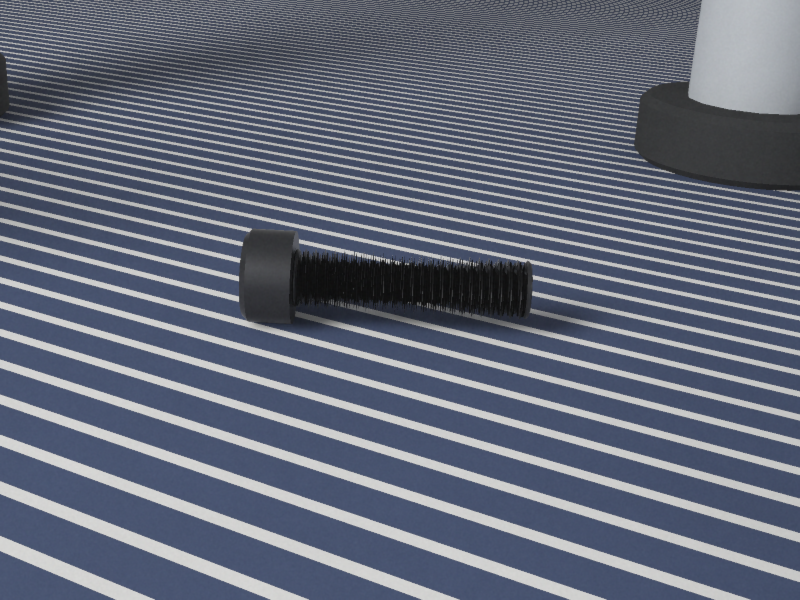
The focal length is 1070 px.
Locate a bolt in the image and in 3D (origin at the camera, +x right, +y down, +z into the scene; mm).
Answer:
(326, 279), at (-24, -7, 350)

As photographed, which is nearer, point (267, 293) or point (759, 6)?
point (267, 293)

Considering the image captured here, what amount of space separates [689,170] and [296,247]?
0.921ft

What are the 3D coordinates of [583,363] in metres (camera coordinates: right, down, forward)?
(0.058, 0.020, 0.342)

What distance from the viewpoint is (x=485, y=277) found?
1.156 ft

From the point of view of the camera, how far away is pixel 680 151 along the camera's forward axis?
56.3 centimetres

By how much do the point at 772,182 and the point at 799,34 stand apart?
0.250 feet

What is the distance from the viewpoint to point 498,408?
31.0 centimetres

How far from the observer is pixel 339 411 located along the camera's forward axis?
30.3 cm

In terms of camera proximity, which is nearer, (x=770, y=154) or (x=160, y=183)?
(x=160, y=183)

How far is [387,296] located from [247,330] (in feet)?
0.15

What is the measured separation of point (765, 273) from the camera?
0.43 meters

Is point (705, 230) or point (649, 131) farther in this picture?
point (649, 131)

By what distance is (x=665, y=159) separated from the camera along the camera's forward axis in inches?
22.54

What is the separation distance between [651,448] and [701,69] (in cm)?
34.2

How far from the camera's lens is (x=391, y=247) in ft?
1.44

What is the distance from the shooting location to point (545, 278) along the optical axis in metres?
0.41

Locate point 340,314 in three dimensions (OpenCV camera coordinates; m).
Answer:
(-0.020, 0.005, 0.369)
